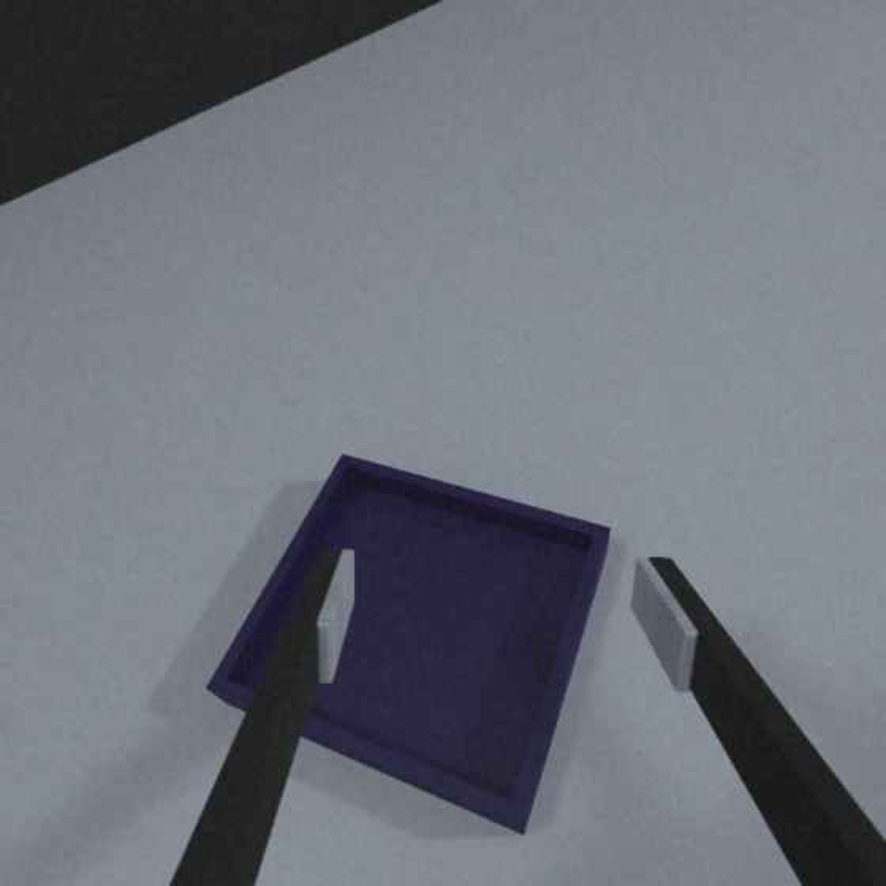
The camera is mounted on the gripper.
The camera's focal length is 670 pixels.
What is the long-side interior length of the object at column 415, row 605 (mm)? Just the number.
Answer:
76
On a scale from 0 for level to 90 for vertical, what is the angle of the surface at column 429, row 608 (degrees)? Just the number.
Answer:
0
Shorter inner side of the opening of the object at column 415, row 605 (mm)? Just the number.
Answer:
69
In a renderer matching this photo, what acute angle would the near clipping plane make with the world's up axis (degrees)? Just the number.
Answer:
53
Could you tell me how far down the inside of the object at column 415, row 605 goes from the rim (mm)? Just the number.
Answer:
11
